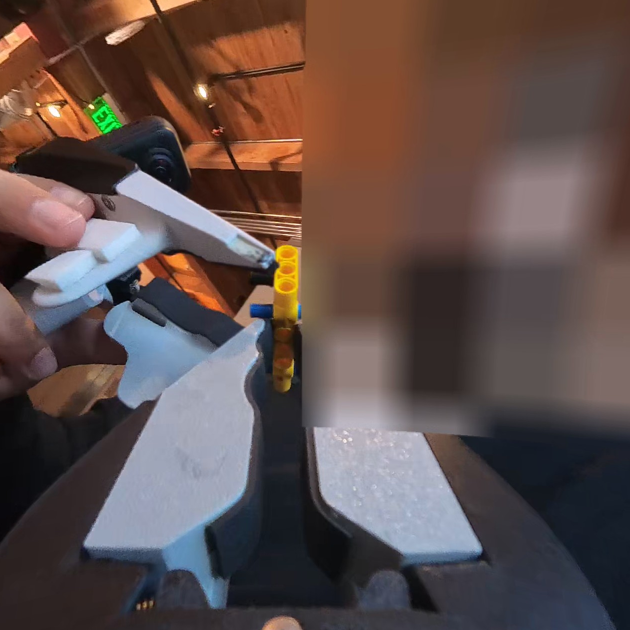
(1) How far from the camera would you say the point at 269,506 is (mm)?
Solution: 254
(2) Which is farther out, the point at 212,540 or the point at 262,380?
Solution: point at 262,380
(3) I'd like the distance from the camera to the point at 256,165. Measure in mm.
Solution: 3790
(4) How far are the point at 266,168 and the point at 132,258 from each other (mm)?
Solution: 3870
